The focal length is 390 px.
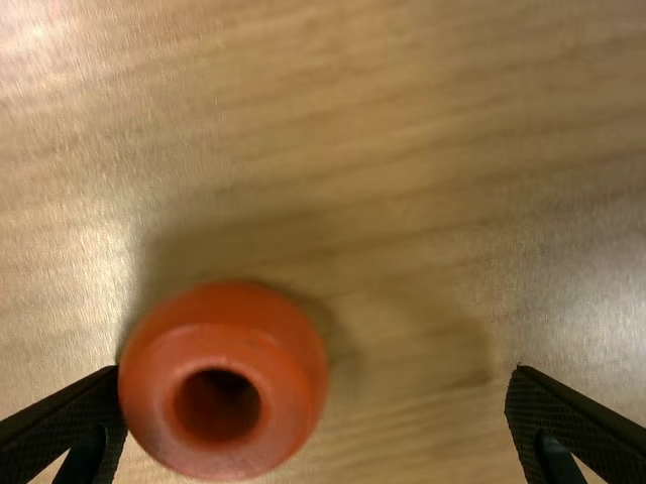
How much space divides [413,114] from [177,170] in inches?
2.04

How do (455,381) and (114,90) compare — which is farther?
(455,381)

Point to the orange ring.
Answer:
(220,381)

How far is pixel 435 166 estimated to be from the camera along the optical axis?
0.086 m

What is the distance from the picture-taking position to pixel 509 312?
9.7 cm

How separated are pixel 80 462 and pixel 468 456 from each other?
0.097 metres

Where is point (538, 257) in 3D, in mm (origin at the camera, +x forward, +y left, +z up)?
(93, -53, -3)

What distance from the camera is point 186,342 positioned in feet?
0.240

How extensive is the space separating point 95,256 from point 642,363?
0.459 ft

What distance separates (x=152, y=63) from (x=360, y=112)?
0.043m

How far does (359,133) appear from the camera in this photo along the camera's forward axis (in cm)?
8.3

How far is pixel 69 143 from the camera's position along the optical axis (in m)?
0.082

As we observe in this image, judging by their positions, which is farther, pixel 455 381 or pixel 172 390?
pixel 455 381

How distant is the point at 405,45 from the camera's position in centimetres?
7.9

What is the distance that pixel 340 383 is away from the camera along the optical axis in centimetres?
10.0

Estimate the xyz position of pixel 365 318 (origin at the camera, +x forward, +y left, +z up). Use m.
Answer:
(0.095, -0.012, -0.018)

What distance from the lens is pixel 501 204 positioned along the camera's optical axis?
0.089 m
